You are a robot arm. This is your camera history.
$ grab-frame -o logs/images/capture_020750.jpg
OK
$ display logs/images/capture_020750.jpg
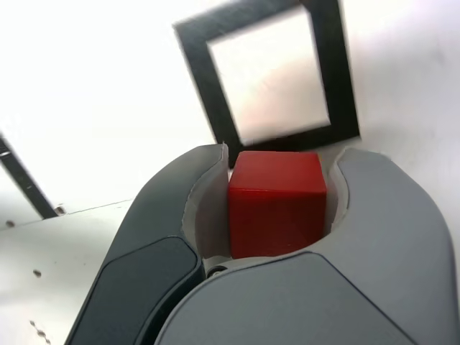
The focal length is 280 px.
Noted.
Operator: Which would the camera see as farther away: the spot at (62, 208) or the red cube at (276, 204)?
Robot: the spot at (62, 208)
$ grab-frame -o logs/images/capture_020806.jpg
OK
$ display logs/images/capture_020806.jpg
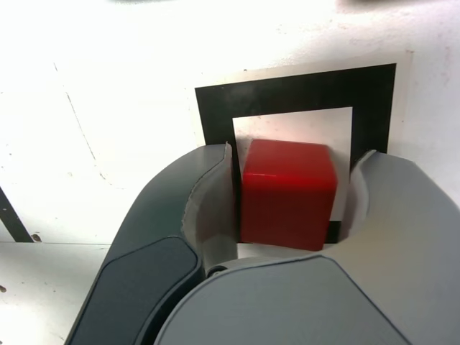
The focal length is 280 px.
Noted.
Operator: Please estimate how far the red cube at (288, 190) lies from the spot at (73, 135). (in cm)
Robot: approximately 14.1 centimeters
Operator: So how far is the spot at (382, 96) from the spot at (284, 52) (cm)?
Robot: approximately 5.2 centimeters
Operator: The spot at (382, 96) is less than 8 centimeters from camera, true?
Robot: no
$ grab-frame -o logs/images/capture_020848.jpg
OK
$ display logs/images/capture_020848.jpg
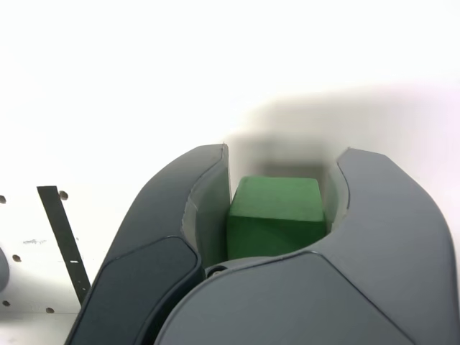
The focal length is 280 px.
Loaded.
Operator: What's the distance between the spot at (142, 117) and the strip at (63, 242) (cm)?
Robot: approximately 15.2 centimeters
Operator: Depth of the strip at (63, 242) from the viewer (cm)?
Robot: approximately 26.9 centimeters
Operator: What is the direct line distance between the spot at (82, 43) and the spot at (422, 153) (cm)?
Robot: approximately 26.1 centimeters
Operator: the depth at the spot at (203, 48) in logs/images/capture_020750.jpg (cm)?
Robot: approximately 17.8 centimeters
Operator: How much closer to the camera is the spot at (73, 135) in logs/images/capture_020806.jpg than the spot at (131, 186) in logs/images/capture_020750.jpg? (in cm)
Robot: 5.6 centimeters
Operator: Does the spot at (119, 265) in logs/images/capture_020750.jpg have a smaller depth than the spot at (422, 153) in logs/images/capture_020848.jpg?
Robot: yes
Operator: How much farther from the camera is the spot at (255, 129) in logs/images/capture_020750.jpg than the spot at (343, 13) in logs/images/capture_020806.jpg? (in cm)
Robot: 7.5 centimeters
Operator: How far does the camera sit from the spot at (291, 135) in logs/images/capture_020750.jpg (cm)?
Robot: approximately 19.6 centimeters
